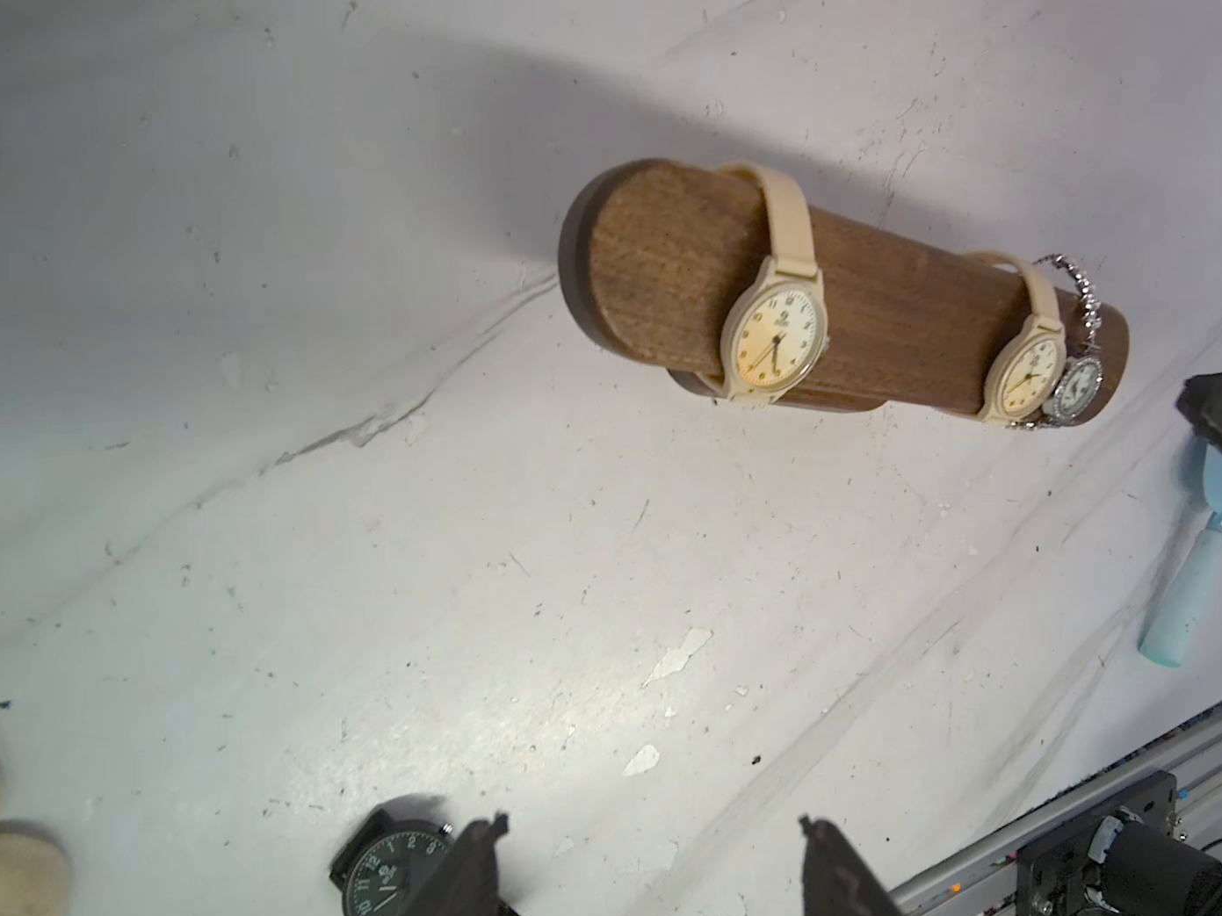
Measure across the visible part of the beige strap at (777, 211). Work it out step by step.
Actual span ~ 3.6 cm
Opposite edges: (748, 162), (817, 276)
Span in the image = sqrt((817 - 748)**2 + (276 - 162)**2) = 133 px
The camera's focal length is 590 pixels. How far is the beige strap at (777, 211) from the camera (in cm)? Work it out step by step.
Depth = focal length * actual span / span in the image = 590 * 3.6 / 133 = 16.0 cm
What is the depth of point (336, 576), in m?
0.204
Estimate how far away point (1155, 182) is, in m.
0.412
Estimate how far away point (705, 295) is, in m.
0.165
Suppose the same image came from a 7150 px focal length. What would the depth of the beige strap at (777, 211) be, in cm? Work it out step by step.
Depth = focal length * actual span / span in the image = 7150 * 3.6 / 133 = 193.5 cm
